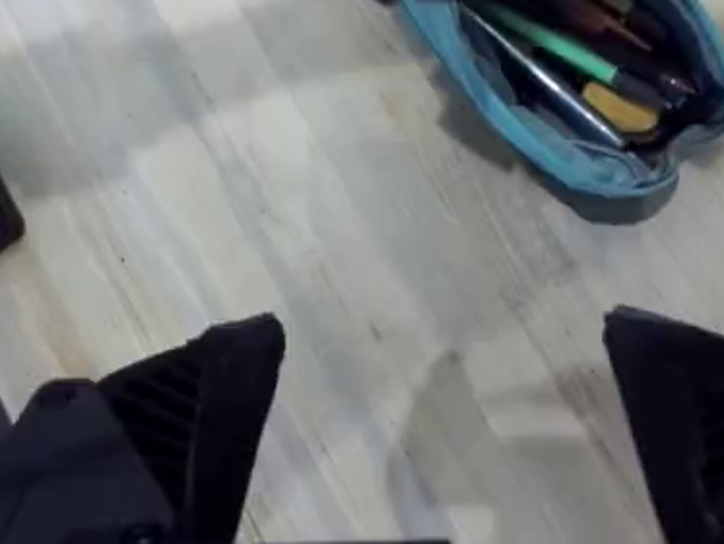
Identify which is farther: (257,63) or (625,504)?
(257,63)

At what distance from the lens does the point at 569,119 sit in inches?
14.44

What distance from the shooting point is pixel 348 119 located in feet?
1.434

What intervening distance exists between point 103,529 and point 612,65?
328 millimetres

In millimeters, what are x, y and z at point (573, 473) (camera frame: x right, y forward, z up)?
(118, 386, -112)

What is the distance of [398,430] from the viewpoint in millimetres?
415

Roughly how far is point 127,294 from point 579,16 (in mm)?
320

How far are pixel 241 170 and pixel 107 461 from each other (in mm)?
342

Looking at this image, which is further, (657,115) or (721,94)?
(657,115)

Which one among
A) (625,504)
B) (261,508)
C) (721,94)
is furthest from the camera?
(261,508)

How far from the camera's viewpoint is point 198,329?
45.5 centimetres

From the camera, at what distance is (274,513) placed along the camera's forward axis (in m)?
0.434

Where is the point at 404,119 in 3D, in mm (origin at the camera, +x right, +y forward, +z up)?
(26, 427, 92)

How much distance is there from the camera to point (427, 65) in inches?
16.74

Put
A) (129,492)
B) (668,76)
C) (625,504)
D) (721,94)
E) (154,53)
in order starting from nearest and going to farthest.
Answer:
(129,492) → (721,94) → (668,76) → (625,504) → (154,53)

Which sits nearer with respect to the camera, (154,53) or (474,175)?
(474,175)

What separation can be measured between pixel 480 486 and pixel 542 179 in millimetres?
180

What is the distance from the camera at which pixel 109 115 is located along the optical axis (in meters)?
0.483

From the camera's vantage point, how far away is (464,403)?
40.6 centimetres

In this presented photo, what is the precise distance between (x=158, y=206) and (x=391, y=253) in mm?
156

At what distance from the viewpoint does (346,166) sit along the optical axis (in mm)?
435

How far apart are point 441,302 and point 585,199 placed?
10.1 cm

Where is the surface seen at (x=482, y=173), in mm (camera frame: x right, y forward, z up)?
(71, 411, 57)
